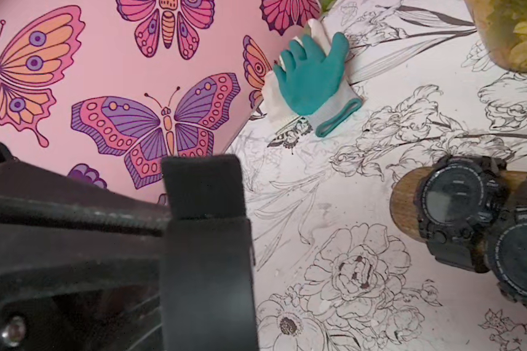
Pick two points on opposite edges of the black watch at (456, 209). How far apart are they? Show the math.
Actual size ≈ 6.4 cm
Endpoints: (443, 263), (470, 157)
Size in the image = sqrt((470 - 443)^2 + (263 - 157)^2) = 109 px
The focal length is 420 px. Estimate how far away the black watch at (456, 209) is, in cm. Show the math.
Distance from the camera = focal length * actual size / size in the image = 420 * 6.4 / 109 = 24.7 cm
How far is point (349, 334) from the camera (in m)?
0.360
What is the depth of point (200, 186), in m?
0.103
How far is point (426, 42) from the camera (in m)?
0.523
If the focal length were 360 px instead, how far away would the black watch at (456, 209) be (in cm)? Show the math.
Distance from the camera = focal length * actual size / size in the image = 360 * 6.4 / 109 = 21.1 cm
